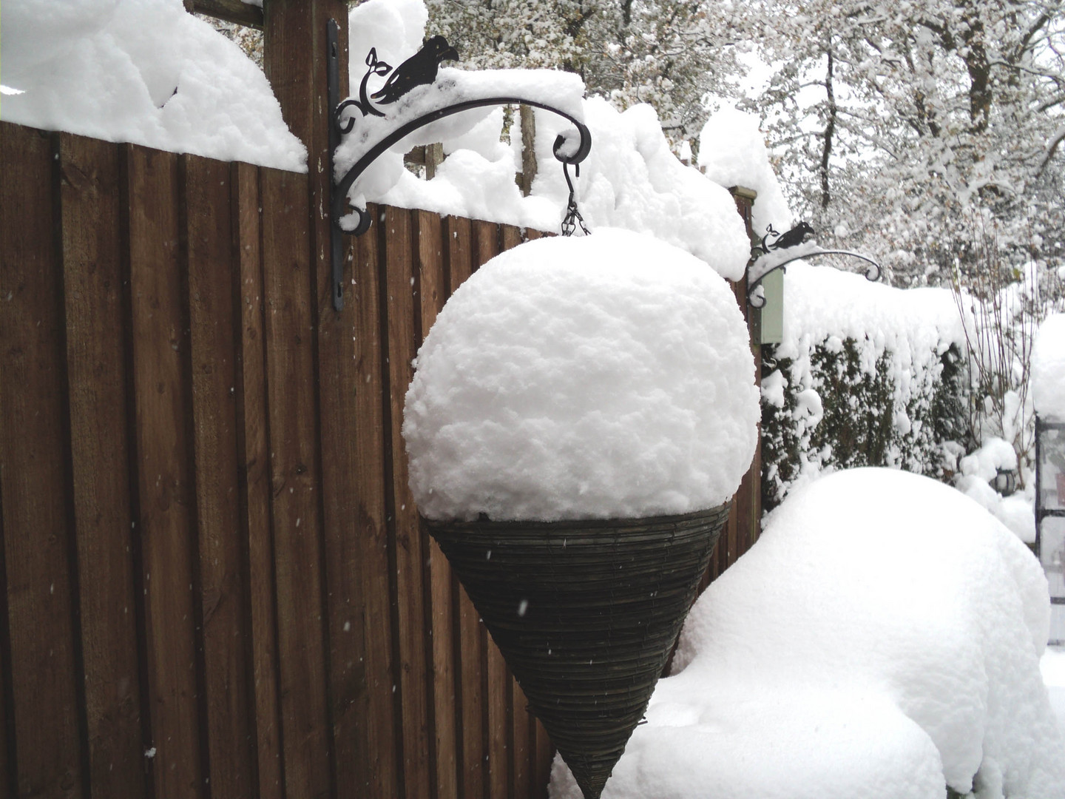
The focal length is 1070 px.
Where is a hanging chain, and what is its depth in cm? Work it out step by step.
Location: (572, 205)
Endpoints: (566, 163), (572, 234)
Size in the image = √((572 − 566)² + (234 − 163)²) = 71 px
Actual size ≈ 7.9 cm
Distance = focal length × actual size / size in the image = 1070 × 7.9 / 71 = 119.1 cm
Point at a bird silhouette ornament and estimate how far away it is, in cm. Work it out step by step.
Location: (416, 70)
Endpoints: (377, 101), (450, 45)
Size in the image = √((450 − 377)² + (101 − 45)²) = 92 px
Actual size ≈ 10.4 cm
Distance = focal length × actual size / size in the image = 1070 × 10.4 / 92 = 121.0 cm
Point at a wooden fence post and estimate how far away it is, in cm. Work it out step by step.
Location: (753, 326)
Endpoints: (747, 189), (747, 547)
Size in the image = 547 − 189 = 358 px
Actual size ≈ 78.9 cm
Distance = focal length × actual size / size in the image = 1070 × 78.9 / 358 = 235.8 cm
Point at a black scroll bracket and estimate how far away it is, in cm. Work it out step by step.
Location: (390, 140)
Endpoints: (330, 174), (558, 109)
Size in the image = √((558 − 330)² + (174 − 109)²) = 237 px
Actual size ≈ 28.5 cm
Distance = focal length × actual size / size in the image = 1070 × 28.5 / 237 = 128.7 cm
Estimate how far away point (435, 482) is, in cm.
100.0
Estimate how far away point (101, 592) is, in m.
1.074
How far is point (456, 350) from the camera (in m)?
1.009
